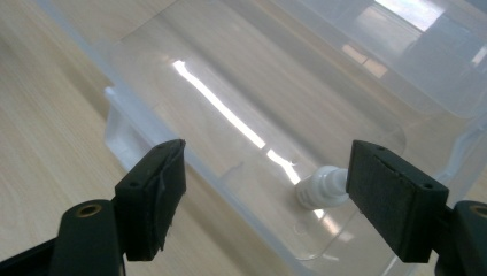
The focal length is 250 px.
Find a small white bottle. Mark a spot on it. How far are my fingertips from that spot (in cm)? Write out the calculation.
Where the fingertips would meet: at (262, 157), depth ≈ 11.2 cm
Small white bottle: at (322, 193), depth ≈ 17.4 cm
Forward = object depth - fingertip depth = 17.4 - 11.2 = 6.2 cm
Right of the fingertips ≈ 4.7 cm
Down from the fingertips ≈ 3.0 cm
Straight-line distance = √(forward² + right² + down²) = √(6.2² + 4.7² + 3.0²) = 8.3 cm
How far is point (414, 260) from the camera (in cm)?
7.2
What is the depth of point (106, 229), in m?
0.057
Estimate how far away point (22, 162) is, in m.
0.236
